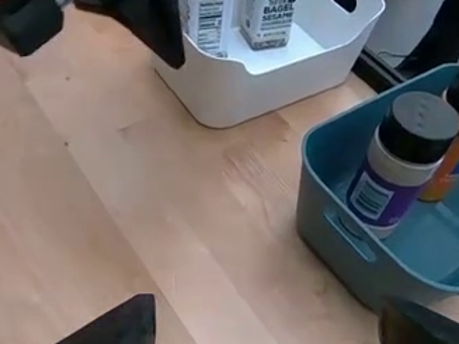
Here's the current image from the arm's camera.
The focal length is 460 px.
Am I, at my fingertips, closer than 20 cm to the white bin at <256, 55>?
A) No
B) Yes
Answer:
A) No
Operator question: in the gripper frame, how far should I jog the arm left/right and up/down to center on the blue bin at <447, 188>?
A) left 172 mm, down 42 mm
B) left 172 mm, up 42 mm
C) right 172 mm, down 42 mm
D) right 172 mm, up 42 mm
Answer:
C) right 172 mm, down 42 mm
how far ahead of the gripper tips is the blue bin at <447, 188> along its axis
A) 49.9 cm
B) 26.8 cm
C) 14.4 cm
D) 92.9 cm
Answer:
B) 26.8 cm
